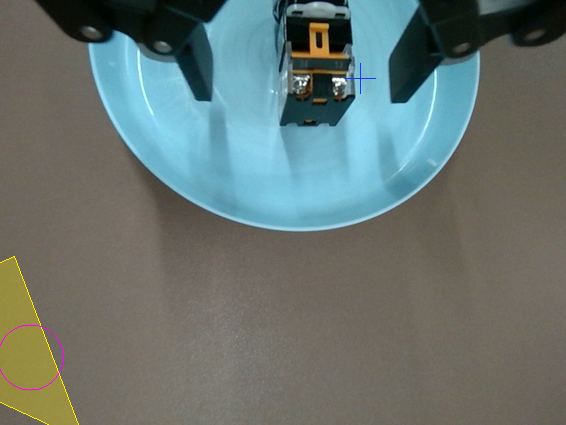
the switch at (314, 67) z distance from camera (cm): 14.5
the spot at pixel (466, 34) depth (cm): 10.3
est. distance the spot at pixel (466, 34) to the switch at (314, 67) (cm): 6.0
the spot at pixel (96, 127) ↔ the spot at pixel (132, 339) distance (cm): 10.2
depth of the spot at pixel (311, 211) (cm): 16.2
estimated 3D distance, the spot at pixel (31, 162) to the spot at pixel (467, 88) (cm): 21.5
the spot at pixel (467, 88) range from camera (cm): 17.0
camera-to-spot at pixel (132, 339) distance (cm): 15.5
